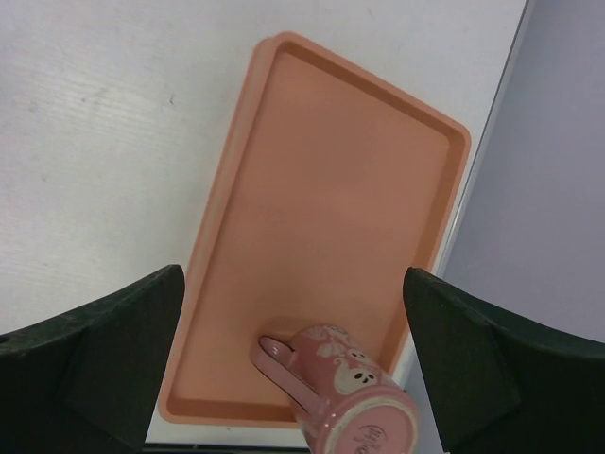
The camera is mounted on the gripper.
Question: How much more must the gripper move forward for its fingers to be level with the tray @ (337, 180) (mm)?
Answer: ~180 mm

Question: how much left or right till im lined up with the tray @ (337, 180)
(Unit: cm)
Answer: right by 3.8 cm

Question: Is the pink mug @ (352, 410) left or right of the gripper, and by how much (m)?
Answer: right by 0.039 m

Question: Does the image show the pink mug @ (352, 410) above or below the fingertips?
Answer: below

